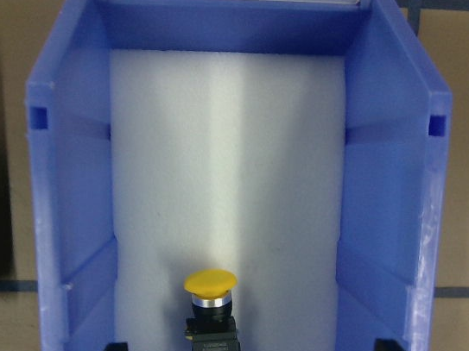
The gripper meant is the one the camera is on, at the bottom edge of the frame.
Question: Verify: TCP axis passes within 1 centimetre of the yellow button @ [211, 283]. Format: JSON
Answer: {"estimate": false}

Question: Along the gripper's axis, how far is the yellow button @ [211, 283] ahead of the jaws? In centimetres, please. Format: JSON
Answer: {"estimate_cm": 12.9}

